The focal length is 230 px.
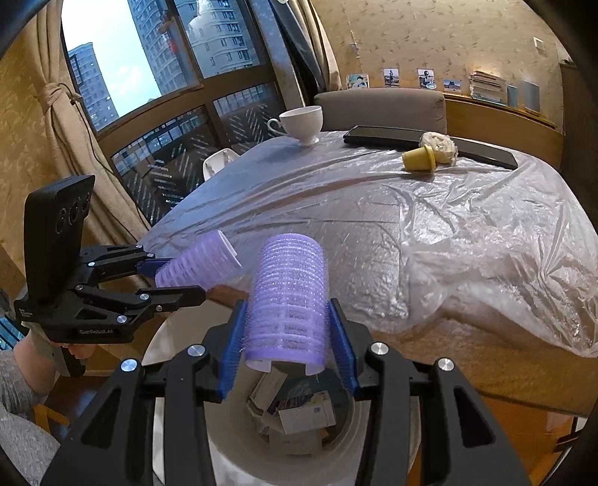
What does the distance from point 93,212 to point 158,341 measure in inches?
24.22

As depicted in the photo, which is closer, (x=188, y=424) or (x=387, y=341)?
(x=188, y=424)

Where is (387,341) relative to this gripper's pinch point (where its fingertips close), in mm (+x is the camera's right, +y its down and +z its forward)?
(63, 23, 1)

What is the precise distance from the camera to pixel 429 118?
1065mm

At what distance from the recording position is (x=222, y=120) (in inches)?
48.94

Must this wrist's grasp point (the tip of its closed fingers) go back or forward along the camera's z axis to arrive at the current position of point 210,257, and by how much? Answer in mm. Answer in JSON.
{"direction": "forward", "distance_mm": 45}

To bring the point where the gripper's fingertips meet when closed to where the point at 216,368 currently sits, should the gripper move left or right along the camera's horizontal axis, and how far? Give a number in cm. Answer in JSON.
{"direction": "left", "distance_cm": 2.7}

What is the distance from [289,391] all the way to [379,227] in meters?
0.303

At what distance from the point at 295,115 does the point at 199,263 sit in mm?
342

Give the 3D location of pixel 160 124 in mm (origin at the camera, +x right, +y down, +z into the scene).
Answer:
(-643, -631, 895)

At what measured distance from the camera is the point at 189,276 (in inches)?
6.71

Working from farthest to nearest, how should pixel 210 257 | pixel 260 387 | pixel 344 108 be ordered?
pixel 344 108, pixel 260 387, pixel 210 257

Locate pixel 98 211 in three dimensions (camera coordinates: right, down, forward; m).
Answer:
(-0.620, -0.127, 0.549)

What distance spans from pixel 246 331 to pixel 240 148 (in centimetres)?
154.1

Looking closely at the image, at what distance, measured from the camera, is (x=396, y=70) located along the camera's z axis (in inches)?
44.82

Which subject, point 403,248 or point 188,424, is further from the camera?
point 403,248

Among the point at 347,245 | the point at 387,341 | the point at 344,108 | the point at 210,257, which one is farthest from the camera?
the point at 344,108

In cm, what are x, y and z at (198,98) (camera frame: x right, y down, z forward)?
(-50.9, -85.8, 101.2)

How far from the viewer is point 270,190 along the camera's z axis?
1.047 ft

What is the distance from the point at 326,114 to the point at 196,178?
102.4cm

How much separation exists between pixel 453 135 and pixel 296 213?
5.220ft

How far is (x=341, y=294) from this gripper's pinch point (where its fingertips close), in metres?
0.055

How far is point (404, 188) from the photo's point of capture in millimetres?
241

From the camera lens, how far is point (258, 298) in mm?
107

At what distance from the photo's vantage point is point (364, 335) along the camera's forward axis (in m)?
0.087

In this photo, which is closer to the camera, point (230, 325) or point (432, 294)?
point (230, 325)

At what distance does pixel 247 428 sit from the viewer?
0.302 meters
